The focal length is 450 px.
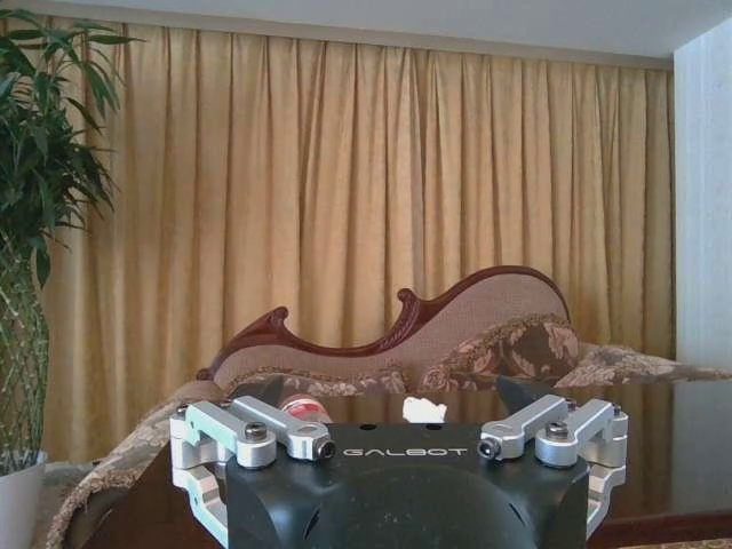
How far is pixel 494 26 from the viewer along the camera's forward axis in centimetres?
227.0

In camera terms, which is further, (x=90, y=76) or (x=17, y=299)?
(x=90, y=76)

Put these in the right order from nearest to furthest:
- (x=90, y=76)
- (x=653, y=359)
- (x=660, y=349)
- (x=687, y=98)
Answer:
(x=653, y=359)
(x=90, y=76)
(x=687, y=98)
(x=660, y=349)

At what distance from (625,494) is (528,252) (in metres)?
2.44

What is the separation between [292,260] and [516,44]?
177.9 centimetres

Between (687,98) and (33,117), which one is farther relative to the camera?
(687,98)

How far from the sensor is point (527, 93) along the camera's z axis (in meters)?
2.77

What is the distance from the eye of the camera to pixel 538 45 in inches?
96.60

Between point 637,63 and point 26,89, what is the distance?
3.31 metres

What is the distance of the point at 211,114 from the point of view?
2421 mm

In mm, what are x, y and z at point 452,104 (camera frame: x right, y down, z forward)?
(493, -1042, 2669)

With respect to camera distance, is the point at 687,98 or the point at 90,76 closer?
the point at 90,76

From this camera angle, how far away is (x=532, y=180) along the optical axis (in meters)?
2.76

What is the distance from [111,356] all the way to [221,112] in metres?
1.41

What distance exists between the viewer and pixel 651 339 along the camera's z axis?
9.528ft

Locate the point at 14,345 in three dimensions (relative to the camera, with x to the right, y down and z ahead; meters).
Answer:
(-1.307, 0.242, 1.644)

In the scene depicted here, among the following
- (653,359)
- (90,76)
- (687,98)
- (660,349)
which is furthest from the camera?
(660,349)

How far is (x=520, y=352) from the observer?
1827 millimetres

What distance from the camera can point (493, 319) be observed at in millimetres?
2021

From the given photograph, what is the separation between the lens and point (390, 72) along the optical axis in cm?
258.6

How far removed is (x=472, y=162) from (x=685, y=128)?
111.3 centimetres

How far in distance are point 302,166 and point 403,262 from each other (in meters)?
0.78

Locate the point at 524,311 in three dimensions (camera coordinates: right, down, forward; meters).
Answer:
(0.707, 0.143, 2.055)
